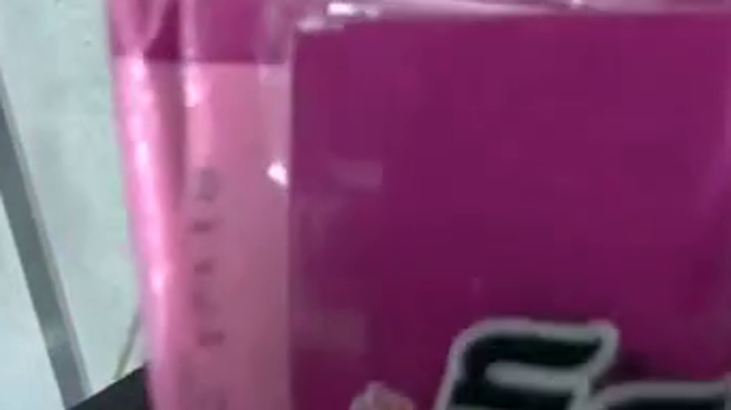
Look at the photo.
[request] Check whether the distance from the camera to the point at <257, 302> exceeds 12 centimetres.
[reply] no
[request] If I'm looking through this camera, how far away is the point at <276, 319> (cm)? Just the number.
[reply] 5.3
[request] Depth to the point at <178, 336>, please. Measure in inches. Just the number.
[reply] 2.2
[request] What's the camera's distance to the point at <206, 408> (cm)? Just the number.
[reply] 5.7
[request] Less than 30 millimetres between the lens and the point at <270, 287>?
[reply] no
